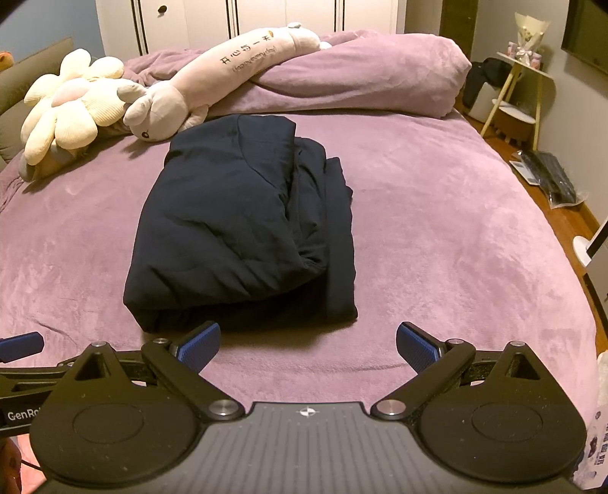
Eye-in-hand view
more distant of pixel x=230, y=243 / pixel x=87, y=276 = pixel x=87, y=276
line length pixel x=453, y=255 to pixel x=452, y=89 (metres) = 0.576
pixel x=453, y=255 depth from viewpoint (metres) = 0.371
pixel x=260, y=244 depth from viewpoint (metres) = 0.260
depth at pixel x=185, y=298 (metres) = 0.257
pixel x=452, y=89 depth (metres) = 0.633
pixel x=313, y=160 z distance from camera (metres) = 0.394
